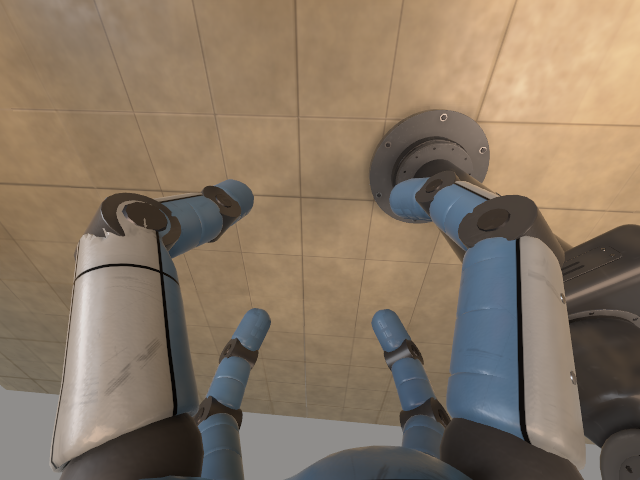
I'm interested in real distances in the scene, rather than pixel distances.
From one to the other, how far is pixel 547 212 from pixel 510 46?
73.4 centimetres

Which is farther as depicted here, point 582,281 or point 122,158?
point 122,158

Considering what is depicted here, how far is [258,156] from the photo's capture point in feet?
3.545

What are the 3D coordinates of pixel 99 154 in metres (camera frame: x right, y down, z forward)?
(-1.032, -0.400, 1.130)

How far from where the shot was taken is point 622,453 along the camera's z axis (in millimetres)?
252

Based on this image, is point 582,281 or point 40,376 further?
point 40,376

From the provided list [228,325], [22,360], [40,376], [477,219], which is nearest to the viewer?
[477,219]

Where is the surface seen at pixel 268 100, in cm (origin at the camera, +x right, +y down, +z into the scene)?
(-20.5, -55.4, 95.9)

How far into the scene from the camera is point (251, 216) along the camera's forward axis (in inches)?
49.14

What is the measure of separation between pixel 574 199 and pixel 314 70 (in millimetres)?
1256

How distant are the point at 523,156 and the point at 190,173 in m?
1.466

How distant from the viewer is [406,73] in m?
0.880

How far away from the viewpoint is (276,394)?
2.246 metres

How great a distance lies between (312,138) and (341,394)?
7.054 ft

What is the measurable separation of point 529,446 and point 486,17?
1.181 metres

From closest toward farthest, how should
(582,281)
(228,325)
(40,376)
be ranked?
(582,281)
(228,325)
(40,376)

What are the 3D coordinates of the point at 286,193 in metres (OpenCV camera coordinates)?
(-0.162, -0.225, 1.166)

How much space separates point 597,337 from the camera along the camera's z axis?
301mm

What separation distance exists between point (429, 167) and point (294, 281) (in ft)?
3.159

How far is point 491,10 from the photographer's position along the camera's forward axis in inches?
30.56

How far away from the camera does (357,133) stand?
100.0 centimetres

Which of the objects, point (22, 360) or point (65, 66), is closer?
point (65, 66)

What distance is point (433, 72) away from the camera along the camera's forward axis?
2.864ft
